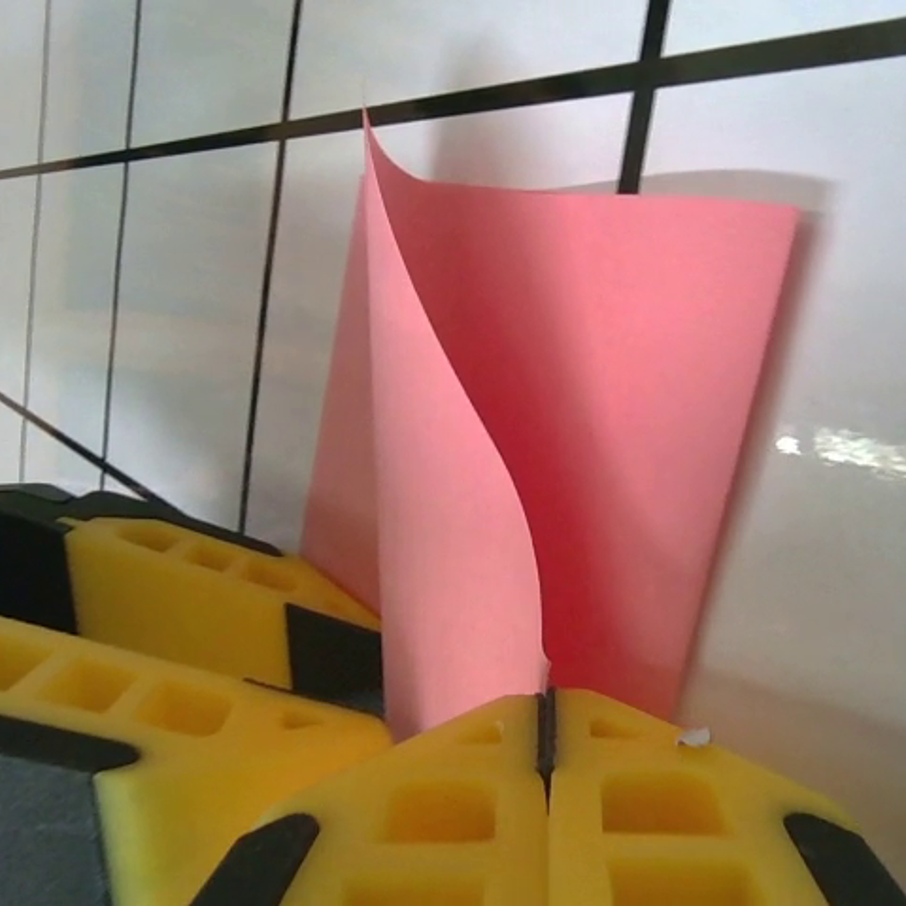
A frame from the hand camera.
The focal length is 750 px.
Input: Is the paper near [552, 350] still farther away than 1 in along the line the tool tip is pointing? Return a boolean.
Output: True
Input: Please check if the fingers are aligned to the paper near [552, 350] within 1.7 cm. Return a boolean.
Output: False
